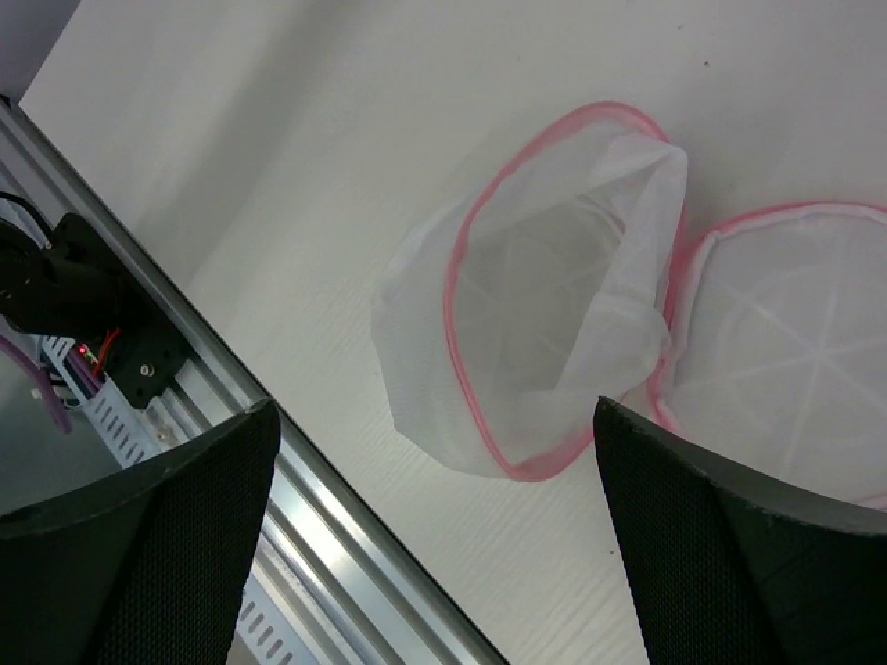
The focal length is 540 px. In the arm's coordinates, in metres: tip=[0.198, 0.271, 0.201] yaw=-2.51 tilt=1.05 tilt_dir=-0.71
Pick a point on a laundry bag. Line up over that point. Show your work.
Laundry bag: at (516, 315)
Where the gripper would land: (530, 410)
Offset right in the picture ≈ -0.020 m
Offset up in the picture ≈ 0.059 m
Picture right, in the arm's axes = (cos(yaw), sin(yaw)) = (cos(-2.51), sin(-2.51)) = (-0.807, -0.590)
Picture up, in the arm's axes = (-sin(yaw), cos(yaw)) = (0.590, -0.807)
Move = offset right × picture right + offset up × picture up = -0.020 × (-0.807, -0.590) + 0.059 × (0.590, -0.807) = (0.051, -0.036) m
Target = tip + move = (0.198, 0.271) + (0.051, -0.036) = (0.249, 0.235) m
Distance to move = √(0.051² + (-0.036)²) = 0.062 m
Lined up to begin with (within 0.02 m)? 0.062 ≥ 0.02, so no
